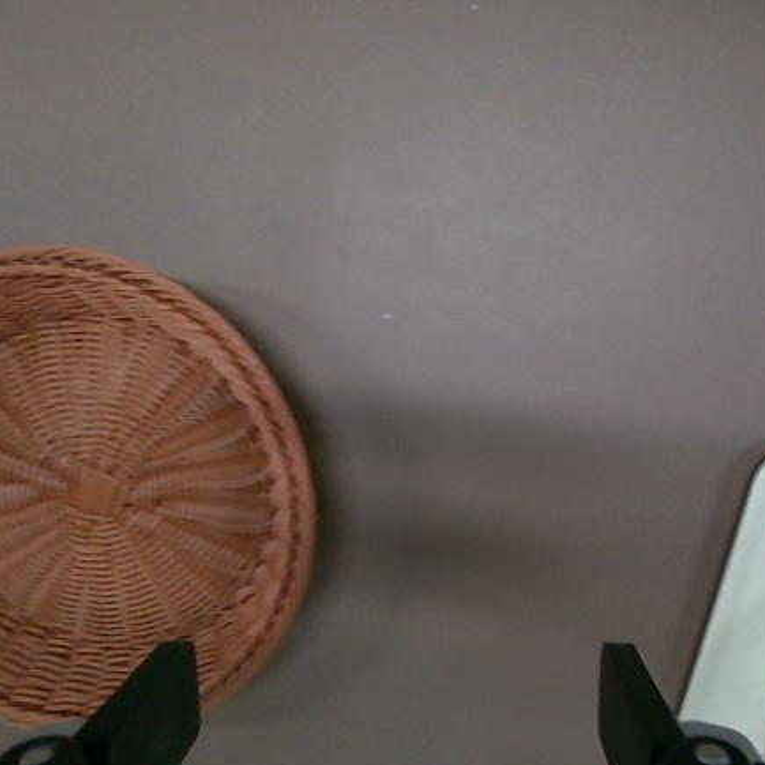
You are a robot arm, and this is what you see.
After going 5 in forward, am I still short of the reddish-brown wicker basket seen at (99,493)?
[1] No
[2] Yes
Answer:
2
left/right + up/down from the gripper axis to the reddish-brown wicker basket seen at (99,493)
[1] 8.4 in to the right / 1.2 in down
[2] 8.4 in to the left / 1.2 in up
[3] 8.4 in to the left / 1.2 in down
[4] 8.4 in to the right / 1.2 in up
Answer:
3
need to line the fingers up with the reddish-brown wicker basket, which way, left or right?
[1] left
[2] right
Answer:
1
